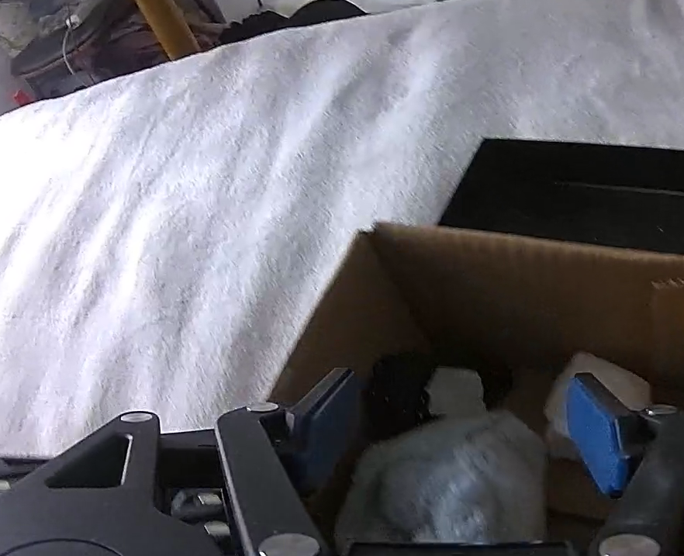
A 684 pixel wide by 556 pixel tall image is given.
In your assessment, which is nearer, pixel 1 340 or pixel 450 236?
pixel 450 236

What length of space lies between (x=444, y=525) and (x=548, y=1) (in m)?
0.459

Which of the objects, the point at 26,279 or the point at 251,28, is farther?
the point at 251,28

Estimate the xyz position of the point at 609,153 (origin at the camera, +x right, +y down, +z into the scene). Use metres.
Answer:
(0.148, -0.070, 0.294)

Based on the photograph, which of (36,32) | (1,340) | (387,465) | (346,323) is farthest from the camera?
(36,32)

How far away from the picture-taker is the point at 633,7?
407mm

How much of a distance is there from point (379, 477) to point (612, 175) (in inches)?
8.62

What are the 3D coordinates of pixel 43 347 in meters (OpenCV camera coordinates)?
(-0.268, 0.063, 0.463)

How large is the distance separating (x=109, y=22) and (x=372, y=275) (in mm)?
1337

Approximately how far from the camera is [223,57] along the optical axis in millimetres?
627

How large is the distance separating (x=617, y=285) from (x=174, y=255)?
0.347 metres

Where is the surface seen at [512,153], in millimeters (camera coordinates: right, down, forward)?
(101, -75, 331)

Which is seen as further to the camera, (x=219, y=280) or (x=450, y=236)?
(x=219, y=280)

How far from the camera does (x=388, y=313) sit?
0.827 ft

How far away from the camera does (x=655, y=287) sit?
0.177m

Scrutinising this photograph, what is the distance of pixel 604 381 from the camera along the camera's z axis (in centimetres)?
21.5

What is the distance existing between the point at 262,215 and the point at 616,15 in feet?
1.097

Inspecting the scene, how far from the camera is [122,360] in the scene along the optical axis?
402 mm

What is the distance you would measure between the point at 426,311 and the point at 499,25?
0.326 m

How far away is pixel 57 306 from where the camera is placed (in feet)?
1.600

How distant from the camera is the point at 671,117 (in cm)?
32.9

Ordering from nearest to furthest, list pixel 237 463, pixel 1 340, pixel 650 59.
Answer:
pixel 237 463 < pixel 650 59 < pixel 1 340

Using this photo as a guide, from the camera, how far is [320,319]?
0.709ft
